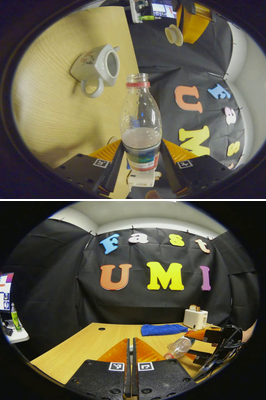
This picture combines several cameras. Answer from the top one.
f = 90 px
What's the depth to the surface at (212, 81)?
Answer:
711 mm
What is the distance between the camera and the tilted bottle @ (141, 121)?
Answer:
100 mm
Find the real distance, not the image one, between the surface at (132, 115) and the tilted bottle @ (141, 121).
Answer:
13 mm
